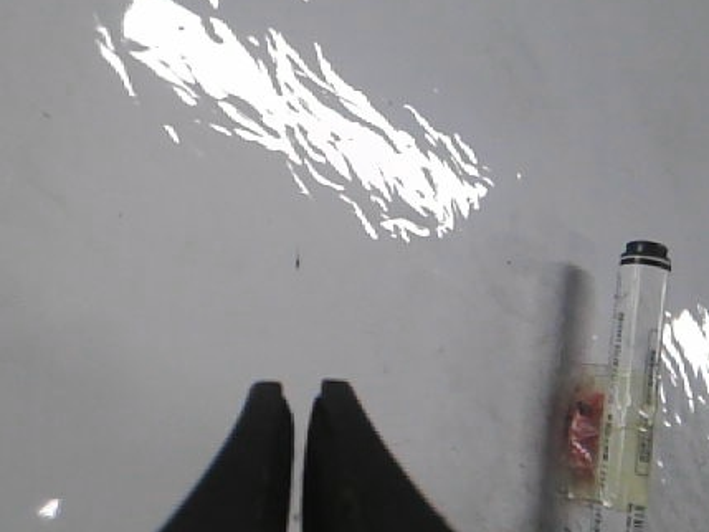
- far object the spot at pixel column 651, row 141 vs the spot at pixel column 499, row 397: The spot at pixel column 651, row 141.
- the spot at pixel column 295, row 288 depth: 0.228 metres.
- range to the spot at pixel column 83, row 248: 0.196 metres.
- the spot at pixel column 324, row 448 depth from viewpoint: 0.096 metres.
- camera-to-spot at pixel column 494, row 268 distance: 0.269 metres.
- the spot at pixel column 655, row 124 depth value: 0.319 metres.
